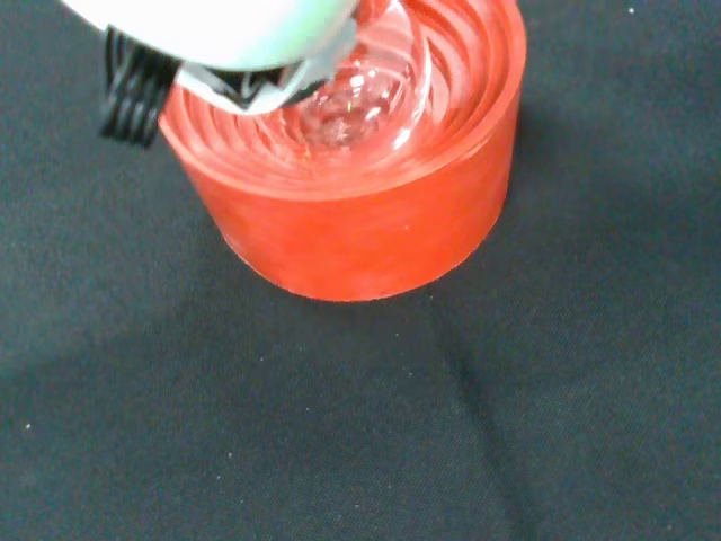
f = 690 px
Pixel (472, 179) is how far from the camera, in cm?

16.5cm

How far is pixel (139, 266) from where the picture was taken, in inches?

8.1in

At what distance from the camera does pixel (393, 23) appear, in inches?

6.6in

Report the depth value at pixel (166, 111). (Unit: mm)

172mm

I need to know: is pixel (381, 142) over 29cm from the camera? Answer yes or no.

no

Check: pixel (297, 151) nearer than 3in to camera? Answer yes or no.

no

